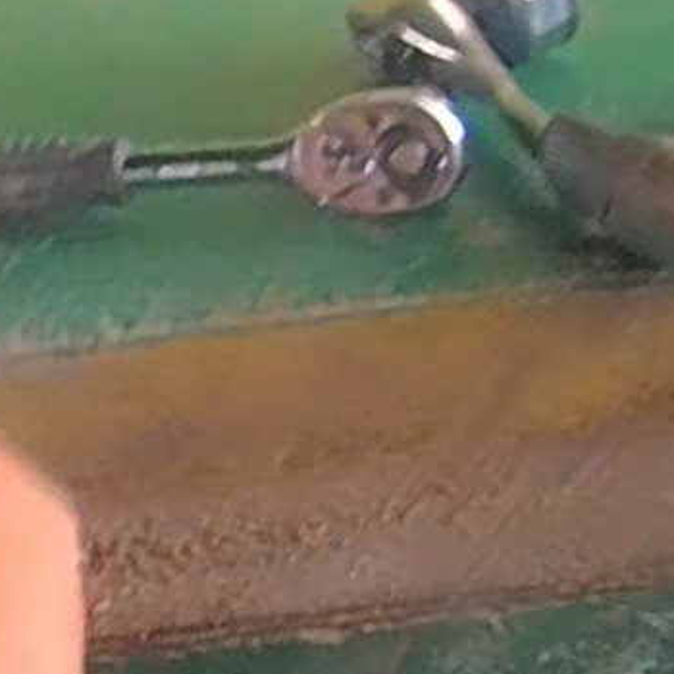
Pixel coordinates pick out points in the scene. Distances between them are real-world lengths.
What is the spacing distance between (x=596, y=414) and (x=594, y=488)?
0.080ft

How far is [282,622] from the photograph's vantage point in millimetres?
359

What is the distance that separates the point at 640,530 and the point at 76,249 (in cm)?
19.2

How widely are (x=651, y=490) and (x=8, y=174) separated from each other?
0.22 m

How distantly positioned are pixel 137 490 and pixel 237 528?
0.03 metres

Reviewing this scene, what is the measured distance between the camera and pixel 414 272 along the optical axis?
39.1 centimetres

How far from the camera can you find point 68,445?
39.1cm

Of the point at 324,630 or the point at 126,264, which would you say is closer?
the point at 324,630

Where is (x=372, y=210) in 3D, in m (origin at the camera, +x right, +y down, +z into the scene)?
(0.011, -0.038, 0.416)

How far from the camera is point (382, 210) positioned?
41.6 cm

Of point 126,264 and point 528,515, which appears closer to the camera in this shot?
point 528,515

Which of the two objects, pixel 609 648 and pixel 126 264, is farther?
pixel 126 264

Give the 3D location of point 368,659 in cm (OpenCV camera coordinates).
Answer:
(0.8, 8.7, 36.2)

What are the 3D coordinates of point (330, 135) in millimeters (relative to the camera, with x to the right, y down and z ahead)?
(-2, -60, 413)

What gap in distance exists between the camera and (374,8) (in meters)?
0.50

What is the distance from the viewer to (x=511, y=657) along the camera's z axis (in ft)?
1.19

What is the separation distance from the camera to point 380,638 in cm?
36.0

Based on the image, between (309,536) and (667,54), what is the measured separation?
0.840 feet

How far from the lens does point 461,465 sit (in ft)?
1.31

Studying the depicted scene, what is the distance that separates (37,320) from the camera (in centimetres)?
39.5
